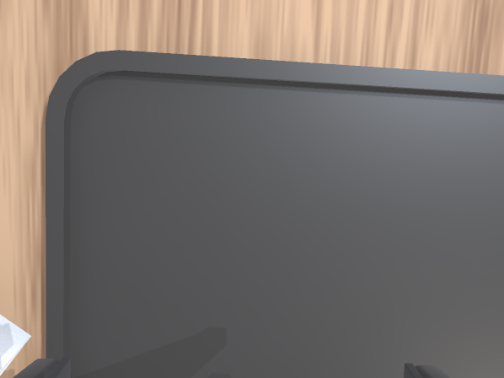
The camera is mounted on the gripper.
- How far to the left or right of where the gripper is pointing is the tray located at (283,219)?
- right: 1.9 cm
- How far to the left or right of where the gripper is pointing is pixel (466,339)?
- right: 10.9 cm
- How far to the left or right of where the gripper is pointing is pixel (275,197)?
- right: 1.5 cm
- How far to the left or right of where the gripper is pointing is pixel (414,204)?
- right: 8.0 cm
- Tool tip moves 20 cm along its heading. Still short of the tray located at (283,219) afterwards? Return a boolean.
- false
- Tell me the distance from the viewpoint to pixel (414,204).
- approx. 22.1 cm
